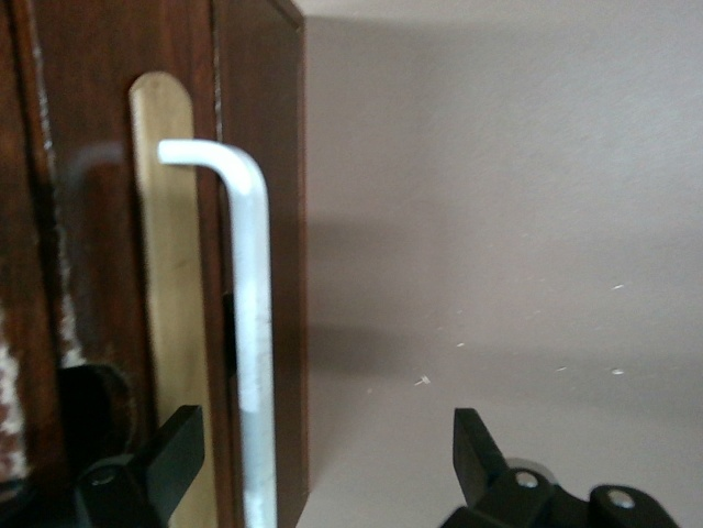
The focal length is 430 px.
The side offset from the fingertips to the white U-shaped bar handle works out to 1.0 inches left.
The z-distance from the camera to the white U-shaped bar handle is 5.4 inches.
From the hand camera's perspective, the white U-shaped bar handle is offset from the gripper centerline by 3.7 inches up.
